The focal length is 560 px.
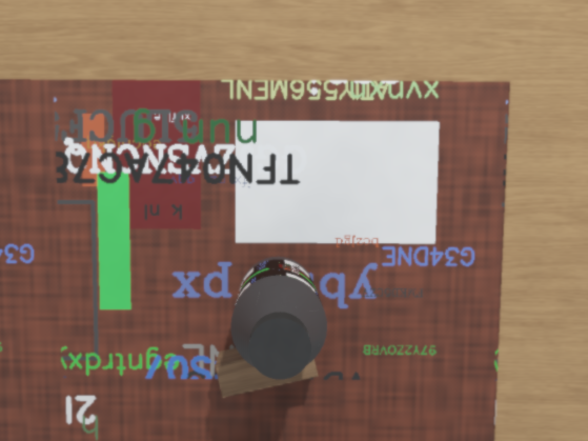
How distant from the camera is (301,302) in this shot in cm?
29.5

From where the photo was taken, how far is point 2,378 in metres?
0.40

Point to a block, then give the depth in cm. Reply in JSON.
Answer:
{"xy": [247, 376], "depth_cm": 37.1}

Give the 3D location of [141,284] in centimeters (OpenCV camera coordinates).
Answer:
(-10.8, 4.6, 39.6)

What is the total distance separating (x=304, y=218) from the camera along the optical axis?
39.7 cm

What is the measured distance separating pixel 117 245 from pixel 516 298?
962 mm

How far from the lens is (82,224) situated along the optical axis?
39.1 centimetres

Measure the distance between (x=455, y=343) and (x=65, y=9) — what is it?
1003 millimetres

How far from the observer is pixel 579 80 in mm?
1127

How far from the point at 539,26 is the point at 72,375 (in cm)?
107.2

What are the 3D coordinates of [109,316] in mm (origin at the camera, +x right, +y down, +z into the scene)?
(-132, 68, 397)

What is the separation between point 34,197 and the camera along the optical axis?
15.31 inches

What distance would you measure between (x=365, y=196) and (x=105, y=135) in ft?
0.61

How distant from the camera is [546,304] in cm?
115.7

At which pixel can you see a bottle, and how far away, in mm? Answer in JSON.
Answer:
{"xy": [278, 318], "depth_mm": 267}

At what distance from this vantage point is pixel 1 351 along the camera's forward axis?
1.298 feet
